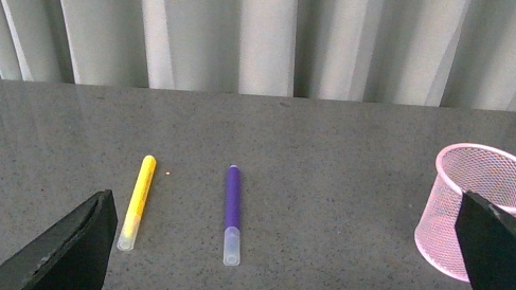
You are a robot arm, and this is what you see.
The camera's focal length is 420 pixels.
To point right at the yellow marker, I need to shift 12.0cm left and 23.1cm down.
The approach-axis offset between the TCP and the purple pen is 29.2cm.
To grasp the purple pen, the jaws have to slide left.
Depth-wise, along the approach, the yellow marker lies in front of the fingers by 22.6cm.
